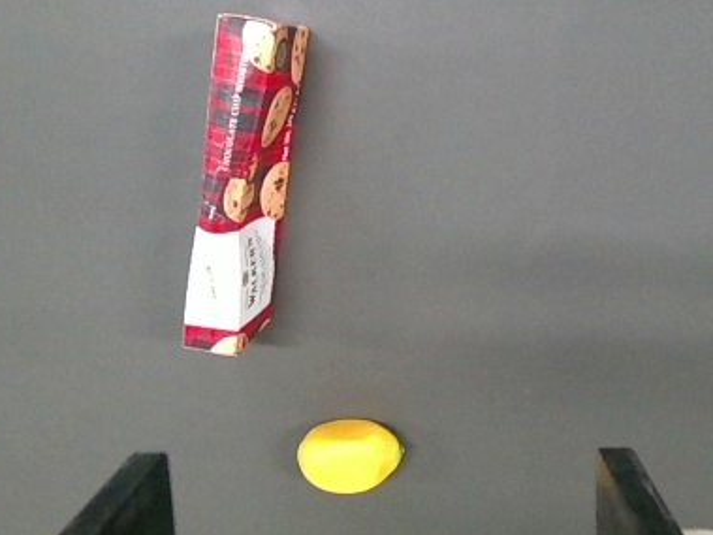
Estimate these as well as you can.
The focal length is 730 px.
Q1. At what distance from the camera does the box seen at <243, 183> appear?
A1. 50.3 cm.

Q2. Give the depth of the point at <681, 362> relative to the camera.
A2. 58.4 cm.

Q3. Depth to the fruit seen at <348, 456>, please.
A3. 58.5 cm.

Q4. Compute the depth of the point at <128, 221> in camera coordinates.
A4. 58.6 cm.

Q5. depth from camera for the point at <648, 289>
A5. 56.9 cm.

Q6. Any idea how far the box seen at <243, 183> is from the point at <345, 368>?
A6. 18.6 cm.

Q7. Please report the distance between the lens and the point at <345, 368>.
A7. 60.7 cm.

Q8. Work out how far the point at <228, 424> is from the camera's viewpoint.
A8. 62.8 cm.

